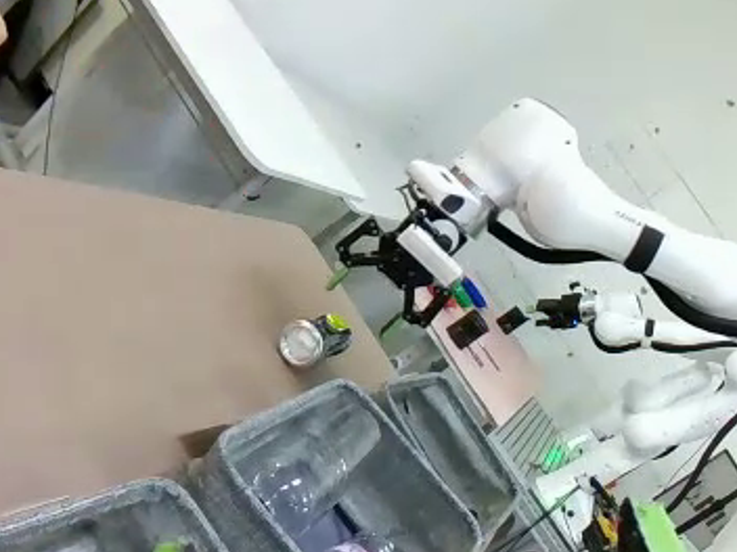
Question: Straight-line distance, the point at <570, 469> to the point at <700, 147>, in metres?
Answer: 2.020m

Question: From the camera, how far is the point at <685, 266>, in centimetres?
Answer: 78.1cm

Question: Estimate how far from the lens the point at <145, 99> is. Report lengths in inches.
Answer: 87.6in

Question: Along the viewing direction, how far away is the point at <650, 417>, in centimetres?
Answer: 197.1cm

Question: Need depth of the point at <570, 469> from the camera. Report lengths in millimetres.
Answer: 2069mm

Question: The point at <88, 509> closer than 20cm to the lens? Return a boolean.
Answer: false

